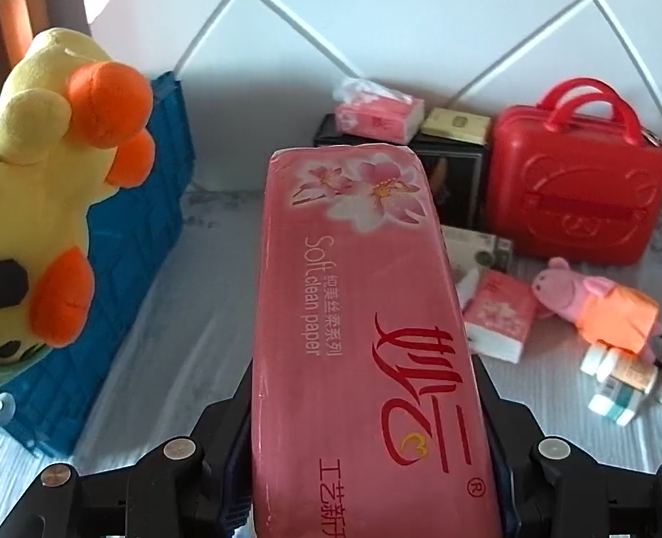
The spot at pixel (483, 192) lies at roughly twenty-seven inches from the camera.
Judging by eye, the spot at pixel (274, 225) is four inches from the camera.
Going straight from the spot at pixel (2, 299) to the spot at pixel (274, 415) covers five inches.
